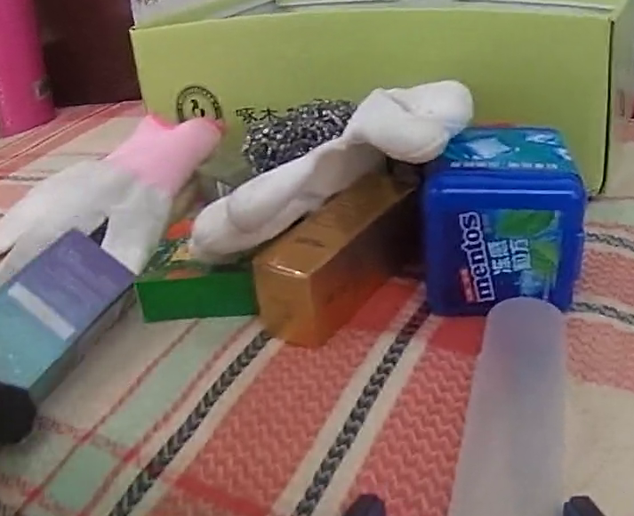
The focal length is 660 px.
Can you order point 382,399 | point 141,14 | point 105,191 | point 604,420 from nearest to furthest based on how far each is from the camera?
point 604,420, point 382,399, point 105,191, point 141,14

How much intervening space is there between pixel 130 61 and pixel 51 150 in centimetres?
14.3

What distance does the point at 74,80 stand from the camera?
658 millimetres

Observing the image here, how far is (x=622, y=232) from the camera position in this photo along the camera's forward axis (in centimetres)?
26.8

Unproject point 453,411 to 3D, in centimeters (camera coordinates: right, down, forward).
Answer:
(4.1, 4.6, 19.4)

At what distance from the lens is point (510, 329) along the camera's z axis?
19.8 centimetres

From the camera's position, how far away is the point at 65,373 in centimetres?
23.5

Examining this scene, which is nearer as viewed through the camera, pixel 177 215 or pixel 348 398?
pixel 348 398

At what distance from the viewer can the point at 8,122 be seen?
2.030ft

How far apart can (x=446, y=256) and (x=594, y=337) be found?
0.059m

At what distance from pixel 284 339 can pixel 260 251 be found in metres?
0.032

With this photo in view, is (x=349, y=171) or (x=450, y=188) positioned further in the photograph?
(x=349, y=171)

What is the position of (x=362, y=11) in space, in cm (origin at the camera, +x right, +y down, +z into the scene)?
(1.7, -11.9, 30.3)

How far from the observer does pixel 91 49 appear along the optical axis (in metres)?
0.625

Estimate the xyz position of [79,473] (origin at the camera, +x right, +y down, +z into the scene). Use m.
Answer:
(-0.078, 0.064, 0.194)

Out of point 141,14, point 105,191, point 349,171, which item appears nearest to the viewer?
point 349,171

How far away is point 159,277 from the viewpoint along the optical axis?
25.8cm

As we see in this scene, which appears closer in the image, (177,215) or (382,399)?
(382,399)

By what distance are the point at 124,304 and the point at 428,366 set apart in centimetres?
12.9

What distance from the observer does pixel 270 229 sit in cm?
22.9

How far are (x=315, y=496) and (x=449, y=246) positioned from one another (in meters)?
0.096

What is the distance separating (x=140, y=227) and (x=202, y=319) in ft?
0.237

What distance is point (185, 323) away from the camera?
0.259 m
